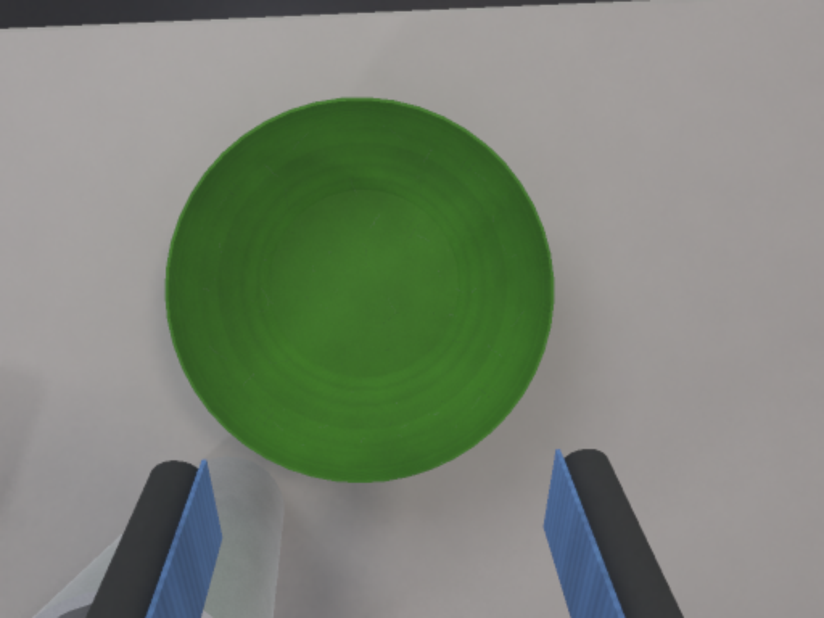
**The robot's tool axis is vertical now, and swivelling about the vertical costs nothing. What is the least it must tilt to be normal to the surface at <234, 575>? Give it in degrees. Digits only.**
85

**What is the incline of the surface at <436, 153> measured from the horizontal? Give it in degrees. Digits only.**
59

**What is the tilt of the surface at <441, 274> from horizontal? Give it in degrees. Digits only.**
0

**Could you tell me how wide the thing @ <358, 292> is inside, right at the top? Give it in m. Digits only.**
0.127

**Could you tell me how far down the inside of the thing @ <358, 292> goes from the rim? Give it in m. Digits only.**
0.043

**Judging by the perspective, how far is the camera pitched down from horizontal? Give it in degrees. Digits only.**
81

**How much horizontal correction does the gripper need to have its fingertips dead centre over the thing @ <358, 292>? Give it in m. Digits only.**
0.033

